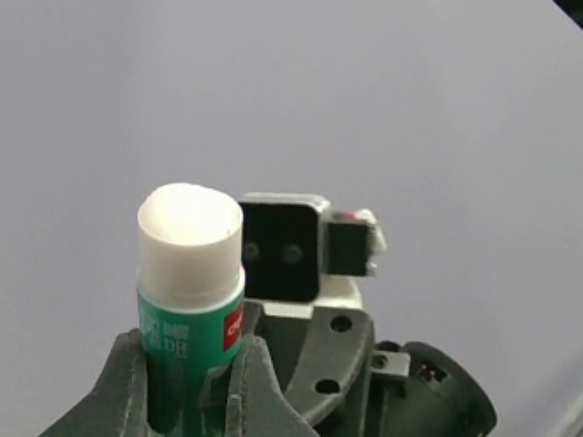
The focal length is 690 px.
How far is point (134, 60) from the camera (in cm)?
70.7
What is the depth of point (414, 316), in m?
0.772
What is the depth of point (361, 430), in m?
0.233
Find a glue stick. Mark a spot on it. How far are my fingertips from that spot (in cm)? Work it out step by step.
Where the fingertips would meet: pixel (198, 353), depth ~ 14.9 cm
Glue stick: pixel (191, 226), depth ~ 11.6 cm
Ahead = object depth - fingertip depth = 11.6 - 14.9 = -3.3 cm
Right of the fingertips ~ 0.0 cm
Down from the fingertips ~ -2.5 cm
Straight-line distance = sqrt(ahead**2 + right**2 + down**2) = sqrt((-3.3)**2 + 0.0**2 + (-2.5)**2) = 4.1 cm
